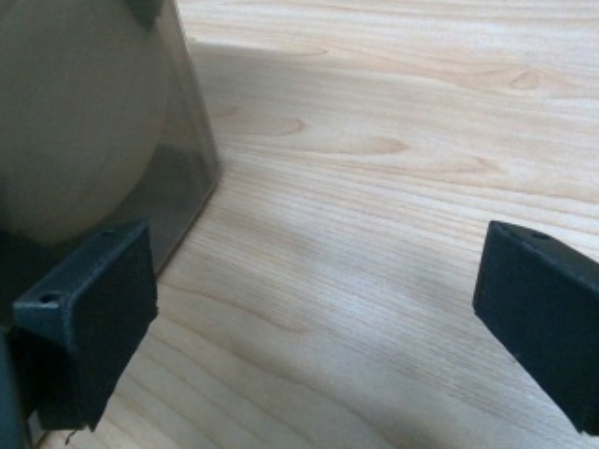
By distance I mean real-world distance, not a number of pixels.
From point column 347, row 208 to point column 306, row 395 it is 7 centimeters.
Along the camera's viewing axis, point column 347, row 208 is 17 centimeters out.
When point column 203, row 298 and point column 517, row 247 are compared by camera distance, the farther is point column 203, row 298.
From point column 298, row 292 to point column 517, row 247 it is 8 centimeters.
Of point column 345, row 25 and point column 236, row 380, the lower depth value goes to point column 236, row 380.
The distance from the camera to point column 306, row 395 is 13 centimeters.
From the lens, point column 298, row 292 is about 15 centimeters away.
